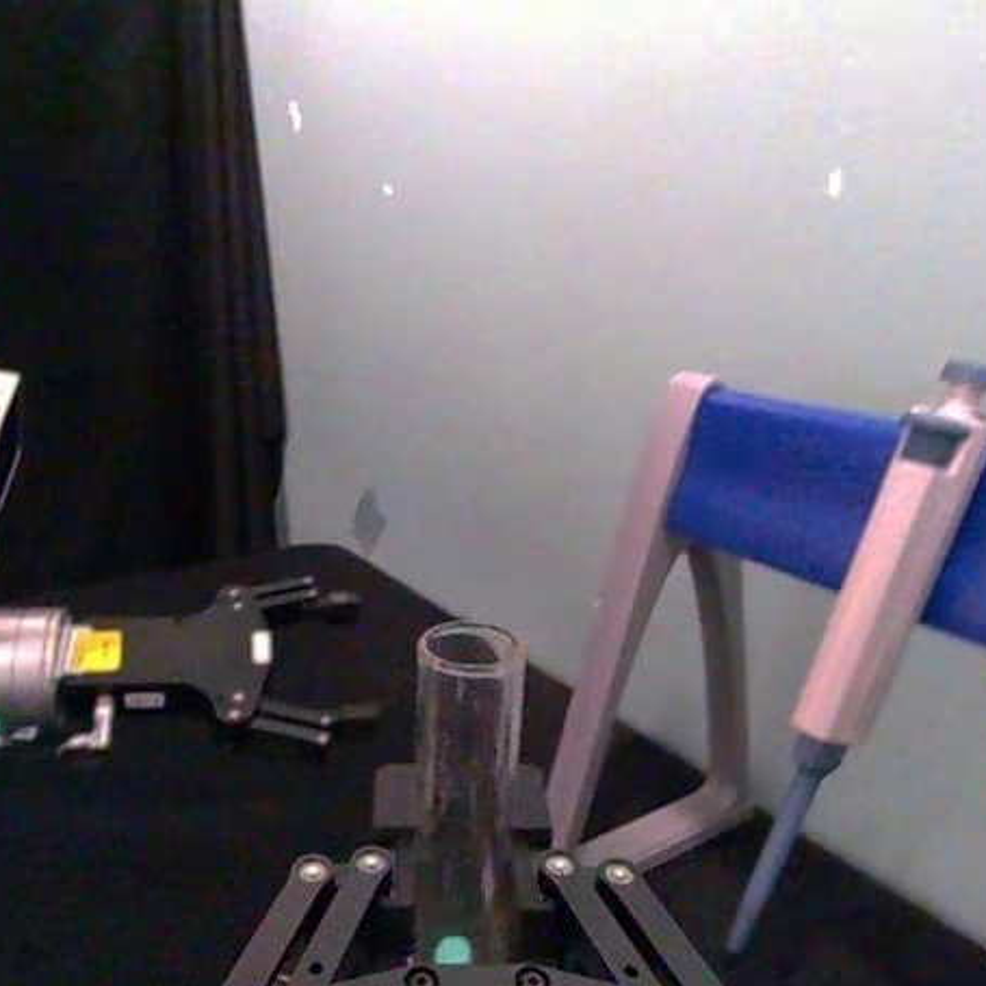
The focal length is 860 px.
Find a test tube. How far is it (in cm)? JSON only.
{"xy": [471, 692], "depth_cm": 13.1}
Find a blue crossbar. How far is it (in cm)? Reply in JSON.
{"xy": [779, 482], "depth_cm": 35.2}
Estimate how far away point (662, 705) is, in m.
0.590
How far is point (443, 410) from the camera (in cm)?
75.4
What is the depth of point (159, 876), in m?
0.454
